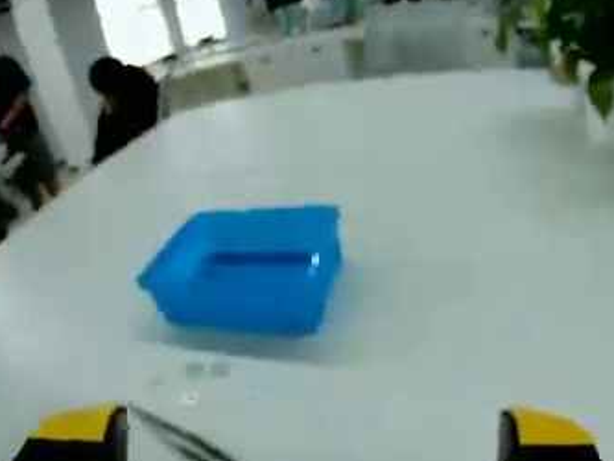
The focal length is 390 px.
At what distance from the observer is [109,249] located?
1.540 ft

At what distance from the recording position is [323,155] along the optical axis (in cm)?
59.2

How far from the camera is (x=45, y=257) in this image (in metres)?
0.49

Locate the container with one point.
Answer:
(246, 270)

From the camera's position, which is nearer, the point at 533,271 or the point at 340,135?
the point at 533,271

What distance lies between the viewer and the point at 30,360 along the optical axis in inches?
12.32

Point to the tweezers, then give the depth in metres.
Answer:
(185, 443), 0.230 metres

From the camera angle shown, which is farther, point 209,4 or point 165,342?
point 209,4

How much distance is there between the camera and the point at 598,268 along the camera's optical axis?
0.28 metres

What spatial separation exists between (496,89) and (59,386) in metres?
0.93

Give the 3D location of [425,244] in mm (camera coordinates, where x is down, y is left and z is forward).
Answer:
(14, -114, 368)

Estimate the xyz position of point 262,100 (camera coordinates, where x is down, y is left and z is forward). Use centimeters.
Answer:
(-34.3, 11.7, 98.9)

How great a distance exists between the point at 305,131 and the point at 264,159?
0.12 m

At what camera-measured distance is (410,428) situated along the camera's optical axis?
0.22 meters

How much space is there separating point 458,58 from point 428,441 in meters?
1.61

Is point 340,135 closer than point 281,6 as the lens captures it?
Yes

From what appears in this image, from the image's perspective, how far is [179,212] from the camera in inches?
20.37

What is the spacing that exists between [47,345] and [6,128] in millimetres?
2286

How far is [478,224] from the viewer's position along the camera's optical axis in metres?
0.38
